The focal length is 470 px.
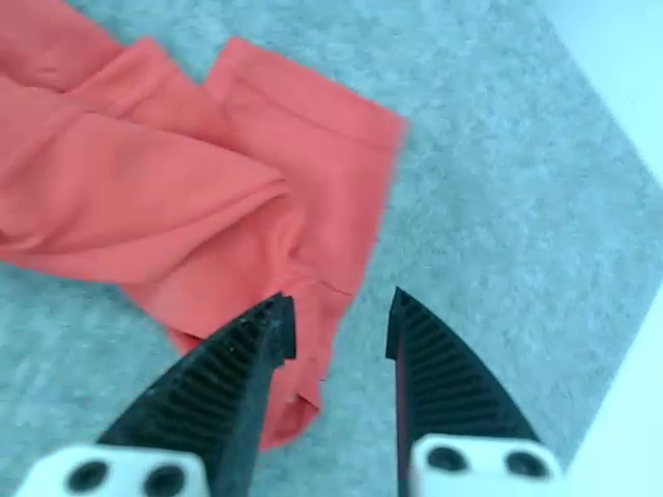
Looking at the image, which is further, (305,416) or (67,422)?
(305,416)

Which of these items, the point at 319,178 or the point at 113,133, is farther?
the point at 319,178

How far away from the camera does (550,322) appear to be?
368 mm

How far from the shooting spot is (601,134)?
14.19 inches

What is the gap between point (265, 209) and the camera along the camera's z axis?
24.1 cm

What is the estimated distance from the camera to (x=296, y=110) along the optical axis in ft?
0.833

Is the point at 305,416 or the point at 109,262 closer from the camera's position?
the point at 109,262

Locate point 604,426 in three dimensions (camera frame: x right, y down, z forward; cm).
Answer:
(24.8, 16.4, 42.0)

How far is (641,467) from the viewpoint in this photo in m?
0.388

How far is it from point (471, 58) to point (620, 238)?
208 millimetres

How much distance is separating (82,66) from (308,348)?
0.584 feet

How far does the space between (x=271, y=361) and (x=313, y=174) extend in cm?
15.8

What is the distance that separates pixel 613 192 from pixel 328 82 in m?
0.260

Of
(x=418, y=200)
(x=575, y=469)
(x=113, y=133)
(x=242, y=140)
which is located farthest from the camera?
(x=575, y=469)

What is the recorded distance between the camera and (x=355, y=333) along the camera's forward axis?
0.285 m

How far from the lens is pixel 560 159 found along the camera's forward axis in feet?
1.138

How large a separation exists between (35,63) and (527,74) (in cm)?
29.1

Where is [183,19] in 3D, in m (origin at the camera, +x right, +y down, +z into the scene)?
(-0.067, -0.105, 0.223)

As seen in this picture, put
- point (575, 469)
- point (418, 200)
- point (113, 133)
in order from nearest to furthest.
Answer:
point (113, 133), point (418, 200), point (575, 469)

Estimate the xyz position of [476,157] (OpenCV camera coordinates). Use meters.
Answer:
(0.099, -0.055, 0.311)

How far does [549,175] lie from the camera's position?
0.344 meters

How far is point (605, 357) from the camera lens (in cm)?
40.4

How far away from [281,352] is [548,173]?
289 millimetres
